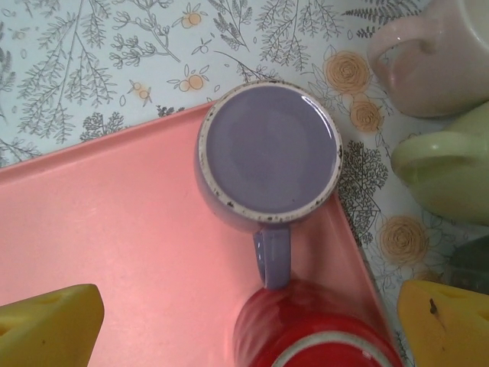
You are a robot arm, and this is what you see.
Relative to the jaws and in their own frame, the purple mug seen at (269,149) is 0.011m to the right, 0.024m up and 0.073m forward.
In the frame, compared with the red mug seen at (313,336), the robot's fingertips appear higher.
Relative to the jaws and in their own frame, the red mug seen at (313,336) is 0.030m to the right, 0.051m down and 0.025m forward.
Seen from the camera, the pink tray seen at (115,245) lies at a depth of 0.220m.
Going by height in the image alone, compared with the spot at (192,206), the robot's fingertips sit lower.
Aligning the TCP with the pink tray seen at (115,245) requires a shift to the left.
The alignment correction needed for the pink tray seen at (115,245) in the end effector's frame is 0.097m to the left and 0.063m down.
